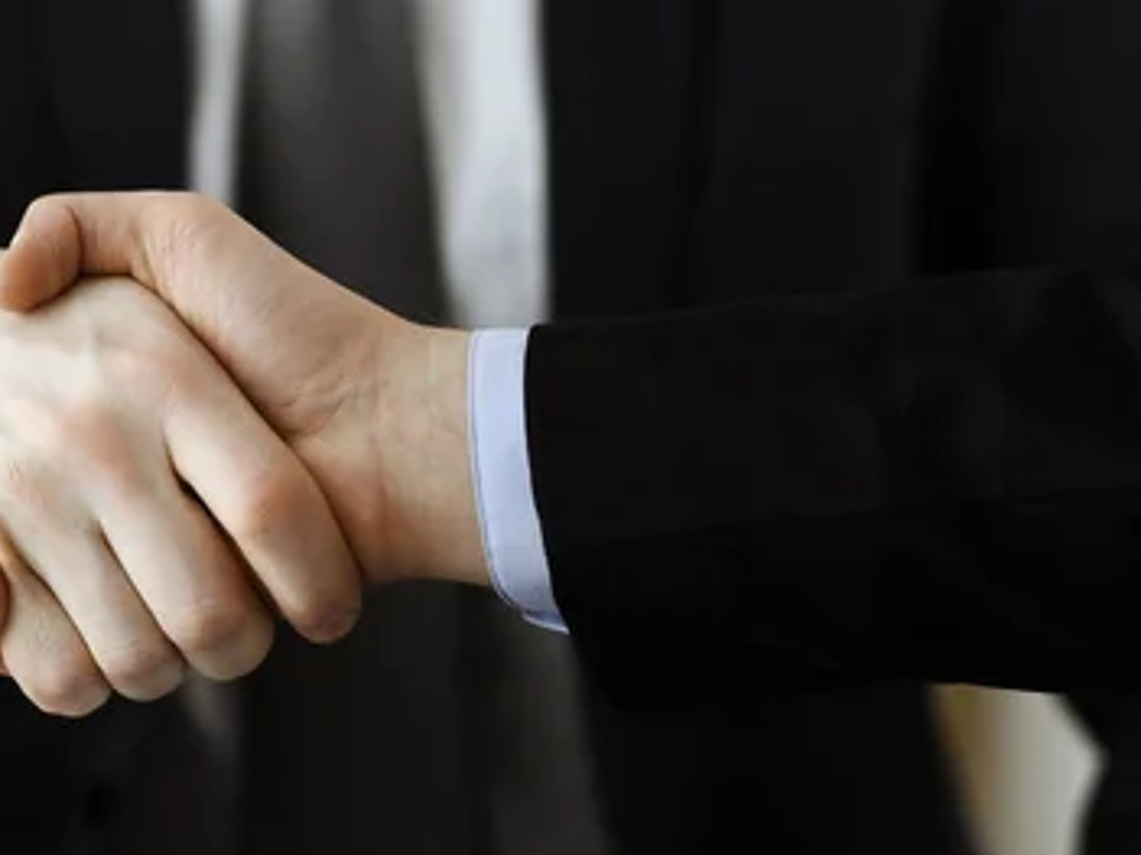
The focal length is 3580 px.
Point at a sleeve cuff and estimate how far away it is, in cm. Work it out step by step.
Location: (508, 479)
Opposite edges: (489, 333), (528, 619)
Size in pixels = sqrt((528 - 489)^2 + (619 - 333)^2) = 289 px
Real size: about 7.2 cm
Distance from the camera = focal length * real size / size in pixels = 3580 * 7.2 / 289 = 89.2 cm
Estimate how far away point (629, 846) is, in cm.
119.2
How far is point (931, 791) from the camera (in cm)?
122.7
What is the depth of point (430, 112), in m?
1.205
